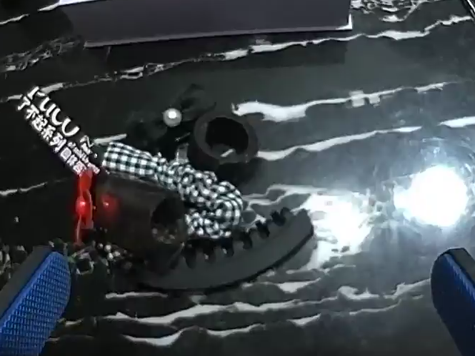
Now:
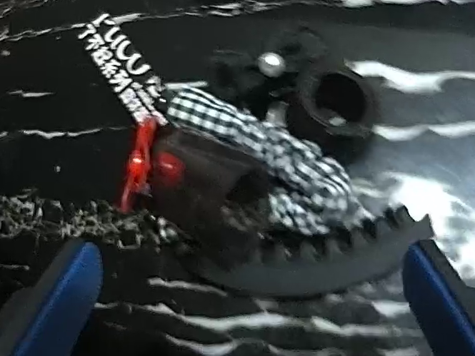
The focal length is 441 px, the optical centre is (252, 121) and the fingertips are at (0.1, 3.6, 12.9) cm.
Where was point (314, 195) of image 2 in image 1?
[217, 210]
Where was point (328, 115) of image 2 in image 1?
[220, 150]
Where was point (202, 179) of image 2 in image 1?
[133, 210]
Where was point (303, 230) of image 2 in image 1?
[213, 237]
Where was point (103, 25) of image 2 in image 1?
[36, 97]
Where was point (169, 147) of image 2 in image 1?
[106, 190]
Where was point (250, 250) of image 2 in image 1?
[177, 258]
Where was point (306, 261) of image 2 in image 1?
[220, 260]
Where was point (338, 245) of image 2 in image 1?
[241, 245]
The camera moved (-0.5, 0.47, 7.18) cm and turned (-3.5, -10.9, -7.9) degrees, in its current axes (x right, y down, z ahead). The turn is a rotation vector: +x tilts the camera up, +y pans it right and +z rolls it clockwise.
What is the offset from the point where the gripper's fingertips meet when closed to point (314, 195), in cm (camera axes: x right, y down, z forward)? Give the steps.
In image 1: (217, 210)
Lens distortion: too large to triangulate
Estimated depth ≈ 19.0 cm
Right of the camera = (x - centre x) · depth / focal length = (314 - 252) · 19.0 / 441 = 2.7 cm
Down from the camera = (y - centre y) · depth / focal length = (195 - 121) · 19.0 / 441 = 3.2 cm
Offset = (right, down, depth) - fingertips = (2.7, 3.2, 19.0) - (0.1, 3.6, 12.9) = (2.6, -0.4, 6.1) cm
Between the fingers? no
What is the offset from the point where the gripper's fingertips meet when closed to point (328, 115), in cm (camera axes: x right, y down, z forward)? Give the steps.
In image 1: (220, 150)
Lens distortion: small
Corrected for the turn = (220, 150) rotated by (3.5, 10.9, 7.9) degrees = (302, 124)
Disparity in x = 302 - 328 = -26 px
Pixels from centre = 302 - 252 = 50 px
Depth = (focal length · move right - pixels from centre · move ahead) / disparity = (441 · (-0.5) - 50 · 7.18) / (-26) = (-220.5 - 359) / (-26) = -579.5 / (-26) = 22.3 cm
Right of the camera = (x - centre x) · depth / focal length = (328 - 252) · 22.3 / 441 = 3.8 cm
Down from the camera = (y - centre y) · depth / focal length = (115 - 121) · 22.3 / 441 = -0.3 cm
Offset = (right, down, depth) - fingertips = (3.8, -0.3, 22.3) - (0.1, 3.6, 12.9) = (3.7, -3.9, 9.4) cm
Between the fingers? no
